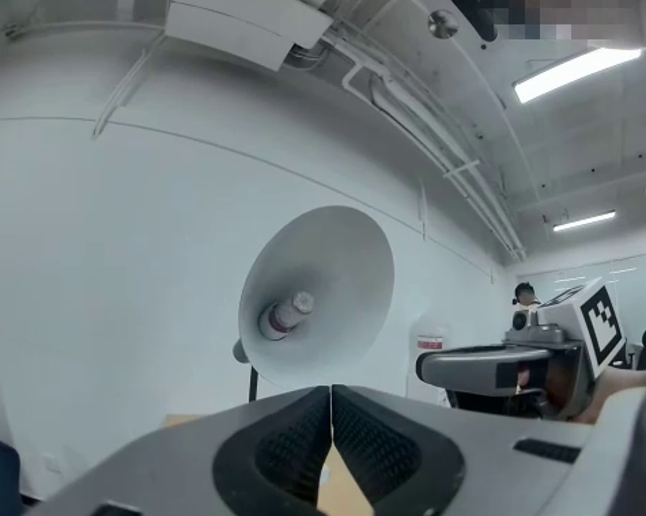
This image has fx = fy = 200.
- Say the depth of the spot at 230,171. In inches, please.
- 40.9 inches.
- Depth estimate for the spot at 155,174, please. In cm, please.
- 82.5 centimeters.
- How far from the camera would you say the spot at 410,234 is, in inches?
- 69.7 inches.
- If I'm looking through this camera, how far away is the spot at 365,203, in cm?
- 153.4 centimeters.
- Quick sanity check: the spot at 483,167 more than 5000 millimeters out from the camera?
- No.
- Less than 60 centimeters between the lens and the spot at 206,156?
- No.
